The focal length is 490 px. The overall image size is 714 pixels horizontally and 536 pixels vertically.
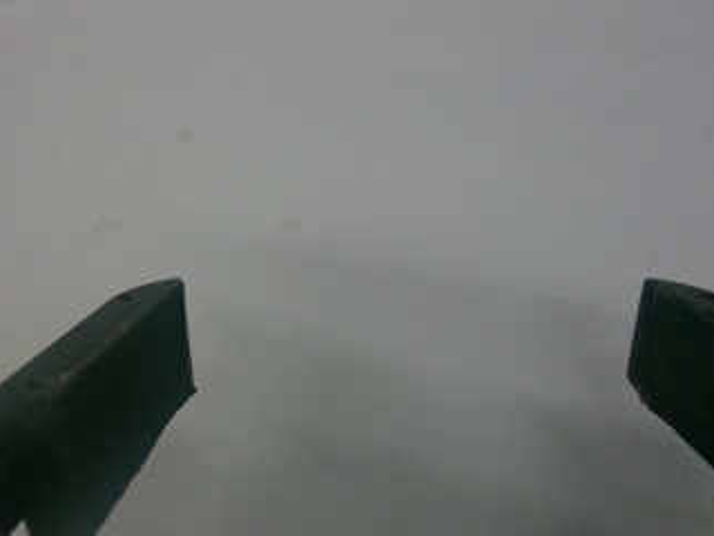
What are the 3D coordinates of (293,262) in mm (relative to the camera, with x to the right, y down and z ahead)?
(-18, -2, 142)

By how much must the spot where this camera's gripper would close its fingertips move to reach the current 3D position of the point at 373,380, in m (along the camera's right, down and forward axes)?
(-0.006, 0.022, 0.009)

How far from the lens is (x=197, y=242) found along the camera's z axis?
0.148 m

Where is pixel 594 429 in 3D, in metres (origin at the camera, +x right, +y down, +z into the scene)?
(0.055, 0.037, 0.110)

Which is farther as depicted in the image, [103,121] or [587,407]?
[103,121]

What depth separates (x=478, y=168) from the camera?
0.156 m

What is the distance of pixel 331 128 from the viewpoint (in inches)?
6.72

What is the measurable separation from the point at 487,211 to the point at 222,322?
0.275 feet

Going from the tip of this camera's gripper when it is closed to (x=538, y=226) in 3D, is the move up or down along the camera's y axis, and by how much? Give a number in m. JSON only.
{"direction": "up", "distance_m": 0.019}

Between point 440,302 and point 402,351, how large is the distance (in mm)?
18

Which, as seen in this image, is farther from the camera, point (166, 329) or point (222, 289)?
point (222, 289)

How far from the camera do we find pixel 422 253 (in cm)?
14.0

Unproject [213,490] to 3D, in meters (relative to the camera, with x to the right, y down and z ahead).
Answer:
(-0.033, 0.050, 0.110)

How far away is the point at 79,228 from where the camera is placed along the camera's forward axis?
0.155m

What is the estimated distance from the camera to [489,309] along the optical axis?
0.129m

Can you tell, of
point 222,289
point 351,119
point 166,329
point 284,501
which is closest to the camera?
point 166,329

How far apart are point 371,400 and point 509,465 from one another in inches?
1.36

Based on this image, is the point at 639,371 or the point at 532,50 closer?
the point at 639,371

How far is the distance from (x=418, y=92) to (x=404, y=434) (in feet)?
0.400

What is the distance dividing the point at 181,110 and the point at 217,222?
0.193ft

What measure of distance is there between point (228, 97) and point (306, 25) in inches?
2.05

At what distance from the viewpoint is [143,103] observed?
18.7cm

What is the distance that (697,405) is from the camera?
7.6cm

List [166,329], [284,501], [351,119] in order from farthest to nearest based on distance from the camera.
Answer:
[351,119] → [284,501] → [166,329]

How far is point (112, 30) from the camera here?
21.8cm

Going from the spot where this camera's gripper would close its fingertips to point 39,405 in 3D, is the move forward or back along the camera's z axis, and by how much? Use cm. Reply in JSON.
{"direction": "back", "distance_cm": 5.5}

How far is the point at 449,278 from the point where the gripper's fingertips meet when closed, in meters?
0.028
